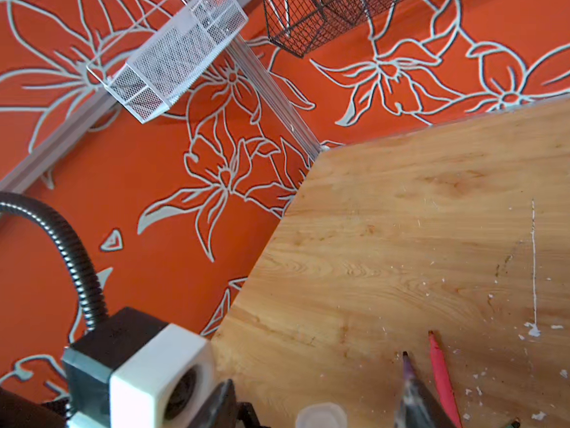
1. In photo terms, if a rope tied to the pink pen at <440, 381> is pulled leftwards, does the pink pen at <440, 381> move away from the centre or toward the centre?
toward the centre
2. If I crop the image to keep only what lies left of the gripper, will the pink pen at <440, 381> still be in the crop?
no
